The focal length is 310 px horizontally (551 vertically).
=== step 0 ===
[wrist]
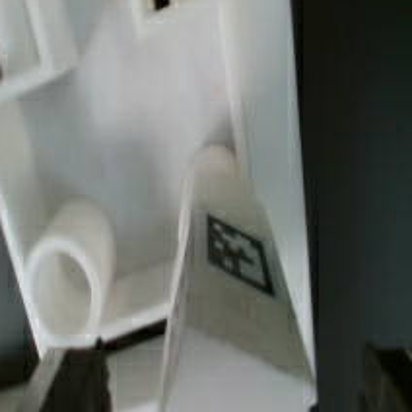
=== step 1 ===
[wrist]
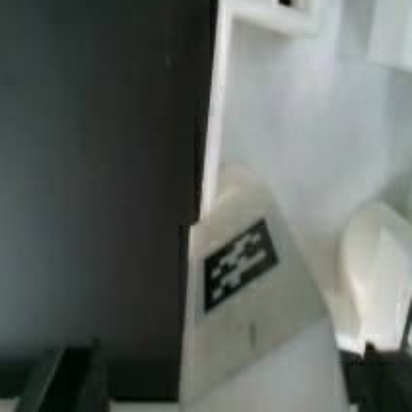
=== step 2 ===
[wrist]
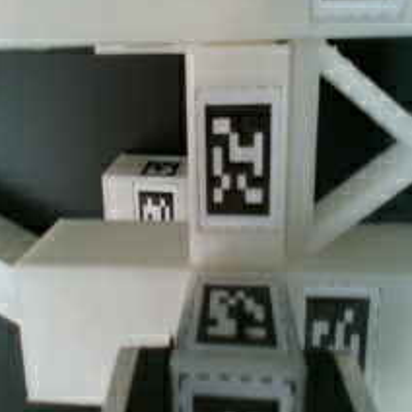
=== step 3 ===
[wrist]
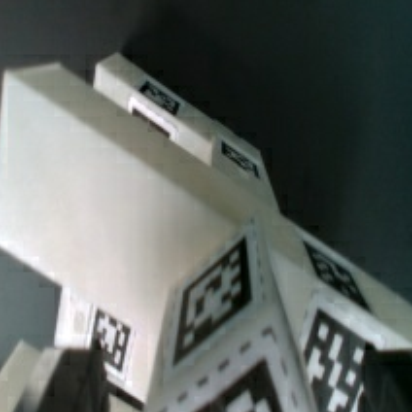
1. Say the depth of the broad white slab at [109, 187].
9.0 cm.
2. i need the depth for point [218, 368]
That's 6.1 cm.
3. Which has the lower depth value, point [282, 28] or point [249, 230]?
Point [249, 230] sits closer.
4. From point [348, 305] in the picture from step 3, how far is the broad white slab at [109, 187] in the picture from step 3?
About 7.5 cm apart.
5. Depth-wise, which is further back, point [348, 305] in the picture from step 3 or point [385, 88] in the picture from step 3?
Point [385, 88] in the picture from step 3 is further away.
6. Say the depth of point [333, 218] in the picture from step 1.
The depth is 15.2 cm.
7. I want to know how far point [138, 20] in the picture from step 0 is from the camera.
Close to 11.3 cm.
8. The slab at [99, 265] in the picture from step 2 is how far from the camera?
Roughly 9.5 cm from the viewpoint.
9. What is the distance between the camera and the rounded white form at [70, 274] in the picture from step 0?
Estimated at 16.2 cm.
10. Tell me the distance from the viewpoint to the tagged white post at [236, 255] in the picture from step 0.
9.2 cm or so.
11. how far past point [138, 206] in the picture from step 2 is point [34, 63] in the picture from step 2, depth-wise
by 2.8 cm
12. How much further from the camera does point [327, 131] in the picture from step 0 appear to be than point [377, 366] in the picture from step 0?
7.5 cm.
